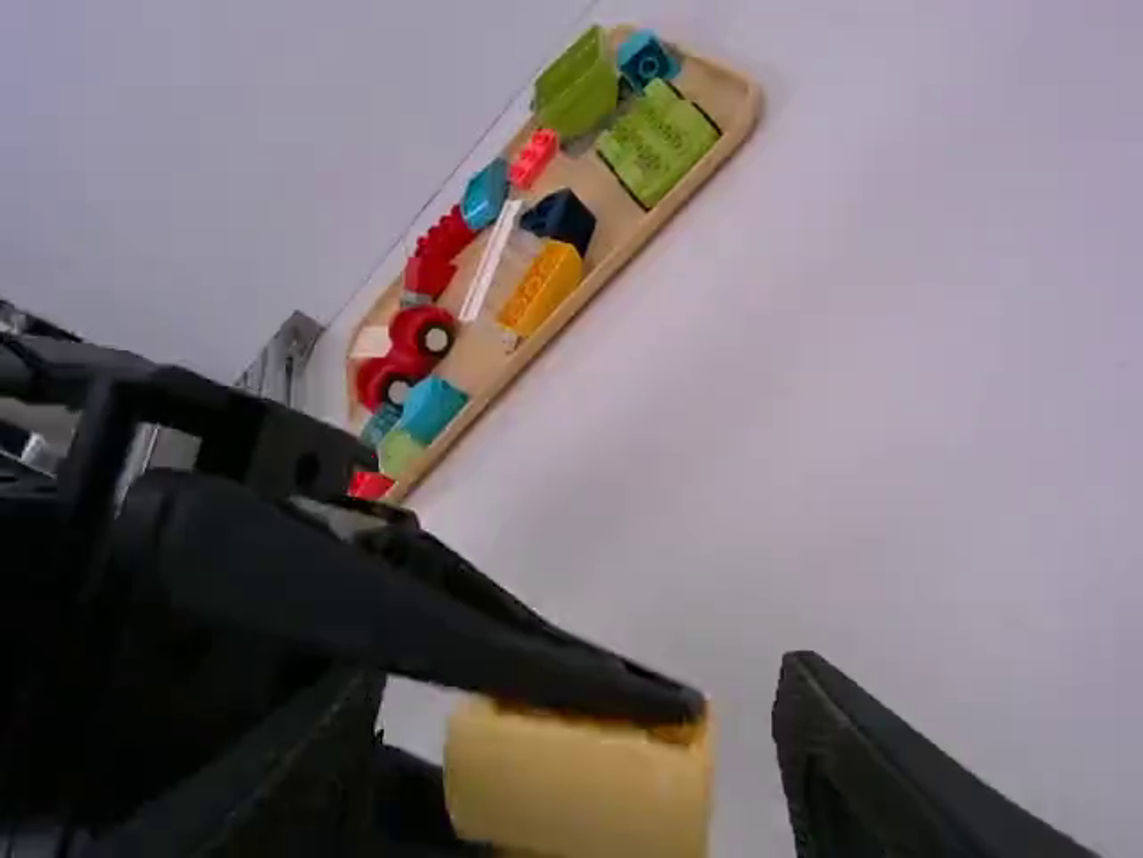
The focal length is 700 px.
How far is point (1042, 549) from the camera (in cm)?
20.1
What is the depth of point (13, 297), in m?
0.67
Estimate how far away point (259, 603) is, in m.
0.10
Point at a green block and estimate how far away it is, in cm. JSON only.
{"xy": [656, 143], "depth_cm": 41.6}
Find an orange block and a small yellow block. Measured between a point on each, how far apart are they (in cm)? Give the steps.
Orange block: pixel (540, 286), depth ≈ 42.6 cm
Small yellow block: pixel (581, 787), depth ≈ 8.2 cm
Gap across the image ≈ 13.4 cm
Depth gap = 42.6 − 8.2 = 34.4 cm
Total distance = √(gap across the image² + depth gap²) = √(13.4² + 34.4²) = 36.9 cm
